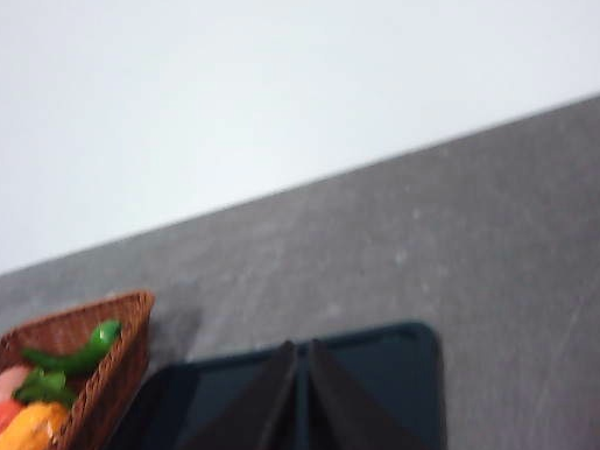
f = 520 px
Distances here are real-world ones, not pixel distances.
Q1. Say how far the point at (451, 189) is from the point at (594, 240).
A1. 18.9 centimetres

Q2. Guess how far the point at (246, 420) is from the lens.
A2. 8.4 centimetres

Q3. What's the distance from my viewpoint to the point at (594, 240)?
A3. 41.9 centimetres

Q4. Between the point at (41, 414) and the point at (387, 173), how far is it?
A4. 48.0 centimetres

